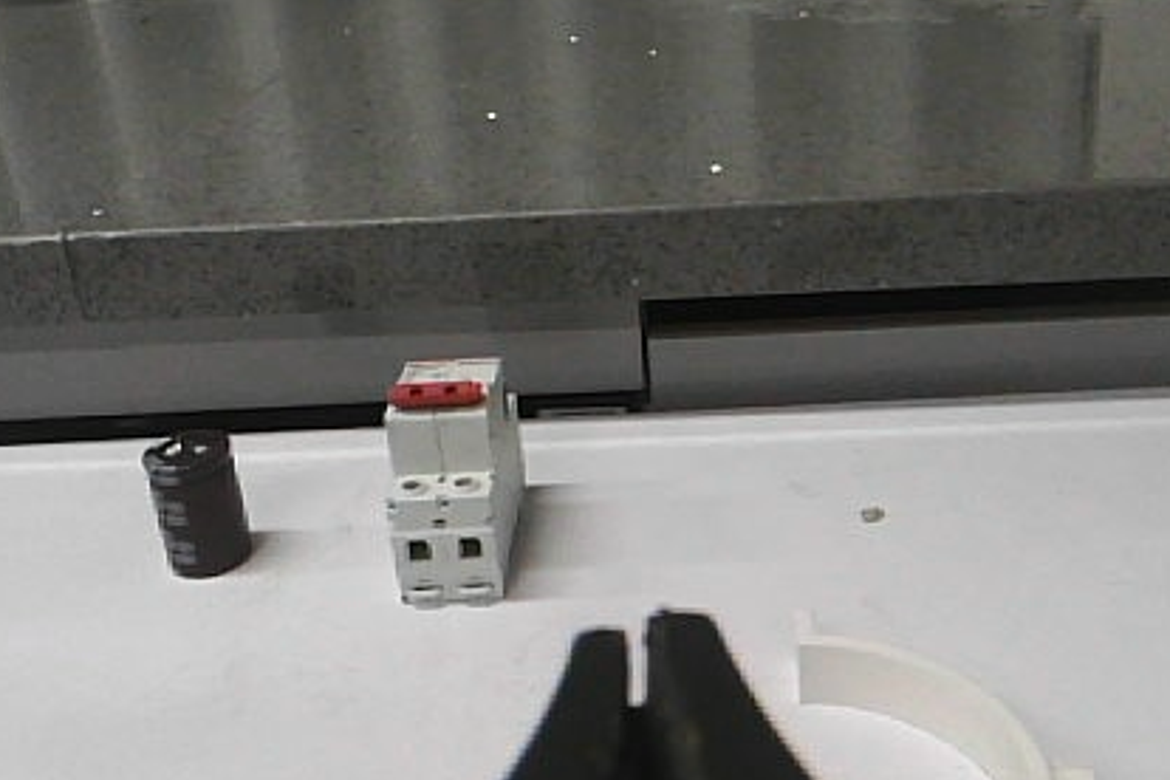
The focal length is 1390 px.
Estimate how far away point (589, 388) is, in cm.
59.9
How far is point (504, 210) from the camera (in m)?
0.556
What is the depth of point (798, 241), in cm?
55.1
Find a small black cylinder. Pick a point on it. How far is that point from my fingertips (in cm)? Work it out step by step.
Where the fingertips would meet: at (668, 730), depth ≈ 11.7 cm
Small black cylinder: at (193, 479), depth ≈ 48.6 cm
Ahead = object depth − fingertip depth = 48.6 − 11.7 = 36.9 cm
Right of the fingertips ≈ -15.6 cm
Down from the fingertips ≈ 1.3 cm
Distance = √(ahead² + right² + down²) = √(36.9² + (-15.6)² + 1.3²) = 40.1 cm
